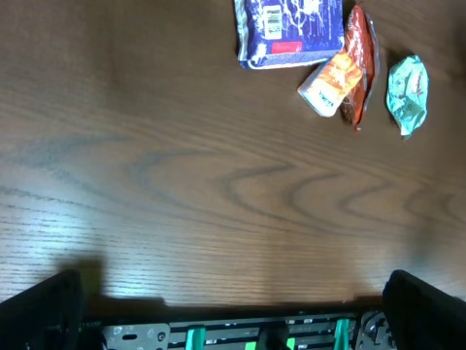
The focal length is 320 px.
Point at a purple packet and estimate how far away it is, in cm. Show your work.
Pixel: (291, 30)
Opposite edges: (239, 34), (344, 34)
Size in the image = 344 - 239 = 105 px
Real size ≈ 12.5 cm
Depth = focal length × real size / size in the image = 320 × 12.5 / 105 = 38.1 cm
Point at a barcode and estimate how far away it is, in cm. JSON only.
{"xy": [276, 19], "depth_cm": 33.9}
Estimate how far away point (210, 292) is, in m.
0.409
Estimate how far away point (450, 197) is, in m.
0.592
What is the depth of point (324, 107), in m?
0.413
